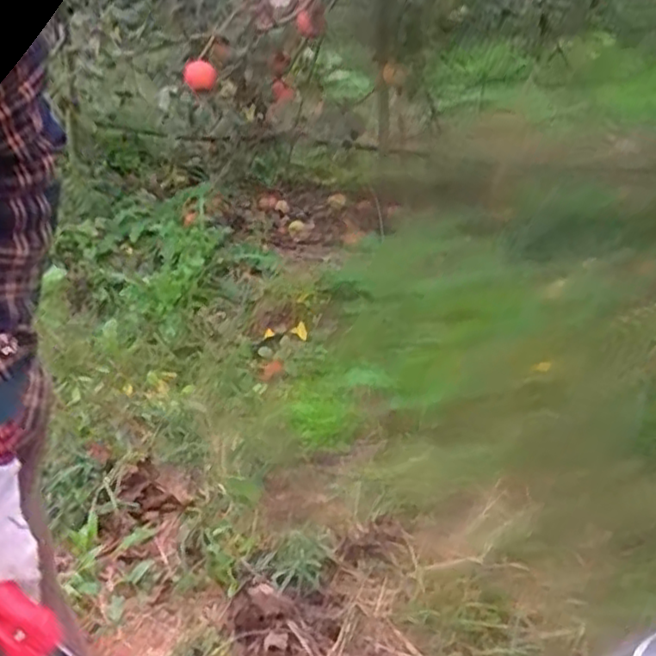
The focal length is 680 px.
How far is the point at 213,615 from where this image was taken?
40.67 inches

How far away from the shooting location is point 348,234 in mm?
2327

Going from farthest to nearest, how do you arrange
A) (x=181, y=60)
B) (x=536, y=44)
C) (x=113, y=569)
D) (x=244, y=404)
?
(x=536, y=44) → (x=181, y=60) → (x=244, y=404) → (x=113, y=569)

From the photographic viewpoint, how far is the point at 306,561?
1030mm

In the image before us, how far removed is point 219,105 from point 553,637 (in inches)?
62.66

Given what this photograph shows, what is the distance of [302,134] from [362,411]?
3.543 feet

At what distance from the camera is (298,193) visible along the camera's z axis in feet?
8.901

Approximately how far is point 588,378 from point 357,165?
1.432 meters

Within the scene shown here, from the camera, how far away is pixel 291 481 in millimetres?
1267

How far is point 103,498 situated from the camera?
1166 mm

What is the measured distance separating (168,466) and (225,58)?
3.428ft

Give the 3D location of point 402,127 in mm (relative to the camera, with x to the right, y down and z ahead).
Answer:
(260, -699, 2389)

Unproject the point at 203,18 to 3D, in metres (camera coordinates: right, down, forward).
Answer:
(-0.295, -0.734, 1.623)

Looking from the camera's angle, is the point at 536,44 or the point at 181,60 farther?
the point at 536,44

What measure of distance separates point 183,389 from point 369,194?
110.2 centimetres

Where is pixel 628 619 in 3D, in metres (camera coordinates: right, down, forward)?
(0.392, 0.381, 0.895)

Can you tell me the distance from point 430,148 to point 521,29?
57.2 centimetres

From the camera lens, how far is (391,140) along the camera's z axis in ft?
8.213

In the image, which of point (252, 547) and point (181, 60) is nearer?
point (252, 547)

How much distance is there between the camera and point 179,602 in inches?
41.98

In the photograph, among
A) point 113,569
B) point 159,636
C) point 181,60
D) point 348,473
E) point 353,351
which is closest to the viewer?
point 159,636

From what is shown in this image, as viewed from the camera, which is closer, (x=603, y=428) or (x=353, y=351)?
(x=603, y=428)

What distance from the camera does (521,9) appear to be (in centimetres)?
225.2
